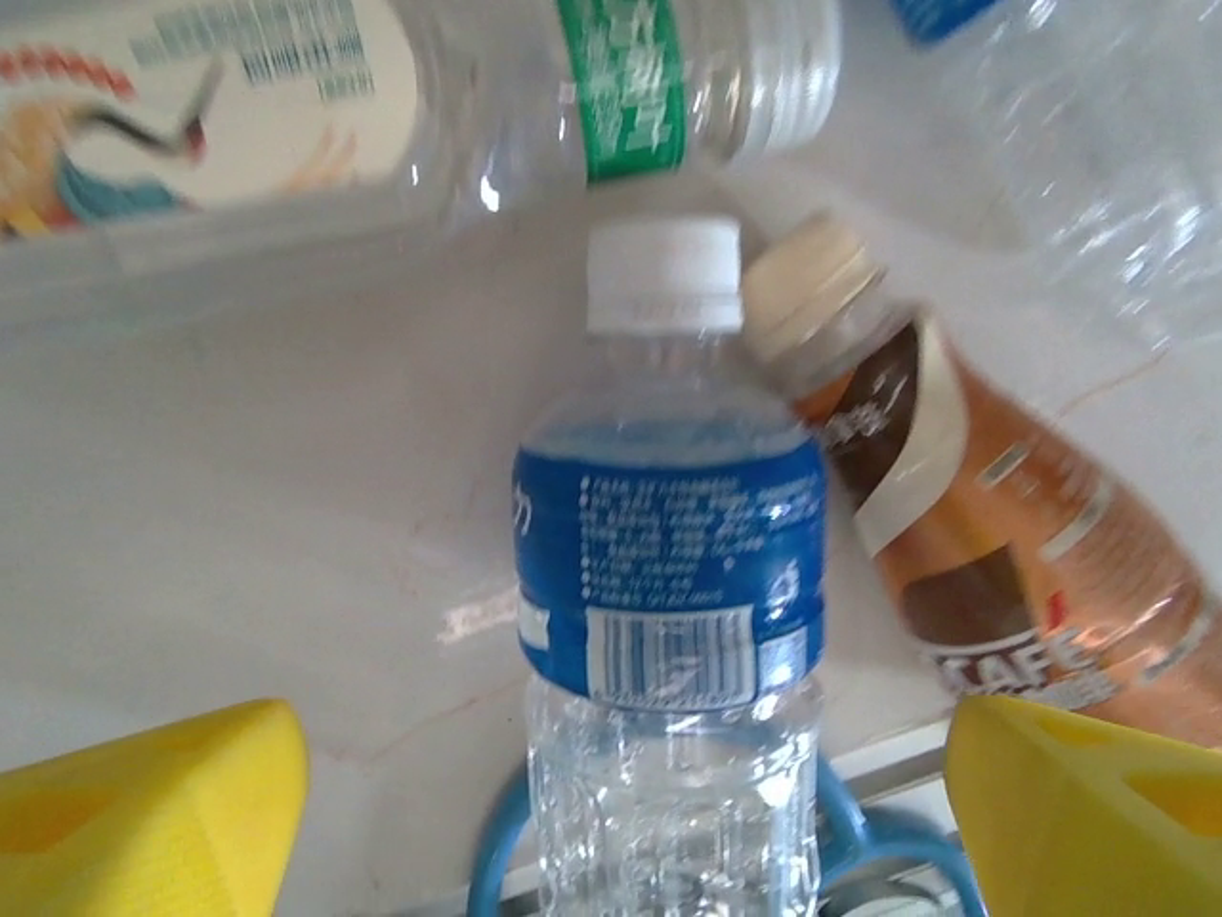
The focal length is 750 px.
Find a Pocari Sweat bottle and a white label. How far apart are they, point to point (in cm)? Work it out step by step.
Pocari Sweat bottle: pixel (669, 486), depth ≈ 12.5 cm
White label: pixel (149, 106), depth ≈ 10.8 cm
Gap in the image plane ≈ 9.5 cm
Depth gap = 12.5 - 10.8 = 1.7 cm
Distance = √(gap in the image plane² + depth gap²) = √(9.5² + 1.7²) = 9.7 cm
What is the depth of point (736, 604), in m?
0.129
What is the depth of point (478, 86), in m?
0.116
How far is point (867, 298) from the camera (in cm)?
15.3
